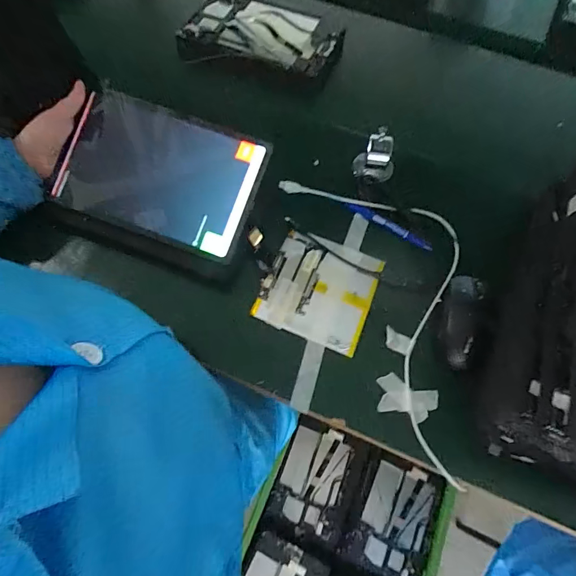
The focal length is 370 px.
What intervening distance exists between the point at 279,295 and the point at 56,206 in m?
0.28

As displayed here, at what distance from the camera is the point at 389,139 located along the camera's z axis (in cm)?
47.5

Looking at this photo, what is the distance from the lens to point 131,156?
0.44m

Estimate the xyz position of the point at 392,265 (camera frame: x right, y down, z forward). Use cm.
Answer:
(12.7, -2.8, 45.1)

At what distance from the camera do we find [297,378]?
395mm

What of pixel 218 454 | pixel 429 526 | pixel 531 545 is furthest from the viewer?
pixel 429 526

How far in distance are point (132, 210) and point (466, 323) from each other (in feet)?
1.33

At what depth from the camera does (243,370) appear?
401 millimetres

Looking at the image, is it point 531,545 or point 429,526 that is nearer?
point 531,545

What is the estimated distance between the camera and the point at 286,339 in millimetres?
416

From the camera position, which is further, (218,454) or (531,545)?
(531,545)

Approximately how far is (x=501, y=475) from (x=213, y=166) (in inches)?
17.48

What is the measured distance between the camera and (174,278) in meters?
0.44

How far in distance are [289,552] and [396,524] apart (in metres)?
0.23

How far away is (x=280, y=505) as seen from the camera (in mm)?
822

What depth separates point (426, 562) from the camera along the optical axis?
766 millimetres

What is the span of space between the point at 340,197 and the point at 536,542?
0.65 meters

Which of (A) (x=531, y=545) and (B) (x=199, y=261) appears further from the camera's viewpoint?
(A) (x=531, y=545)

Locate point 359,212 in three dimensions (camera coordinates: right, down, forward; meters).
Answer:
(0.093, -0.099, 0.482)

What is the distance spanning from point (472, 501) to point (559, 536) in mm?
416

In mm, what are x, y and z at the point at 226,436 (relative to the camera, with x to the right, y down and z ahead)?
(-50, 121, 301)

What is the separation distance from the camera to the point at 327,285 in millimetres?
439

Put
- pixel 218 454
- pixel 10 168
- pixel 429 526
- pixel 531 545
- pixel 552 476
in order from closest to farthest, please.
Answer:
1. pixel 218 454
2. pixel 552 476
3. pixel 10 168
4. pixel 531 545
5. pixel 429 526
